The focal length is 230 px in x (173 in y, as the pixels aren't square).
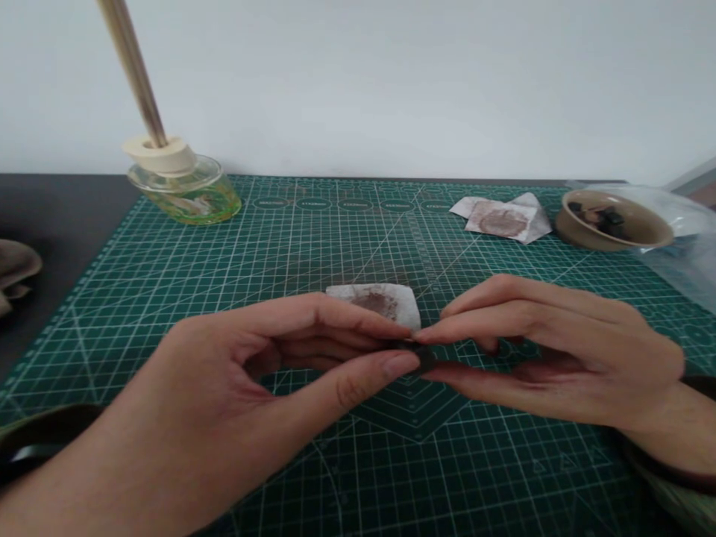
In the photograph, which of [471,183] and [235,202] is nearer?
[235,202]

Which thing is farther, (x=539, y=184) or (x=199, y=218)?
(x=539, y=184)

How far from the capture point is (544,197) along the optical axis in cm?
32.1

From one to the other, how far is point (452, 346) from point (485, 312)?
3.95 inches

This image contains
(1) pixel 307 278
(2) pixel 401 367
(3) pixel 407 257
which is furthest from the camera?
(3) pixel 407 257

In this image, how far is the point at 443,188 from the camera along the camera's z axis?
1.034 feet

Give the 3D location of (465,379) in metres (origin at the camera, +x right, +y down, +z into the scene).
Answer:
(0.051, 0.071, 0.108)

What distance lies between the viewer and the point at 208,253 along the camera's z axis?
0.219m

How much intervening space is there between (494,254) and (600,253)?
134 millimetres

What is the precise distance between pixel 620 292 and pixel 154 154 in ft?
1.451

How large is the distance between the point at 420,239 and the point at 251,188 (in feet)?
0.694

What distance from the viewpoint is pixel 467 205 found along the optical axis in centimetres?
27.8

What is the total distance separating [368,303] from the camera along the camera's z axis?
19.4 cm

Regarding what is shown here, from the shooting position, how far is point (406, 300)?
19.4cm

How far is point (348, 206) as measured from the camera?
0.275 meters

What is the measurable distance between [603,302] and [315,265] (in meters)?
0.194

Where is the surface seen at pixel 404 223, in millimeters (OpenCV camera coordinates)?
(53, -68, 264)

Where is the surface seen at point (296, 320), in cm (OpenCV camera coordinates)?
(-2.5, 2.9, 9.8)

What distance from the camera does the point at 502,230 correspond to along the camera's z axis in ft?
0.830

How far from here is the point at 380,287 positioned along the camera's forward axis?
0.663ft

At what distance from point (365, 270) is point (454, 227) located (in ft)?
0.434

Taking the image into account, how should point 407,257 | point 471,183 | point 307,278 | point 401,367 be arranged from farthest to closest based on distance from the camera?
point 471,183
point 407,257
point 307,278
point 401,367

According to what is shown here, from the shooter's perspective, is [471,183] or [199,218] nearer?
[199,218]
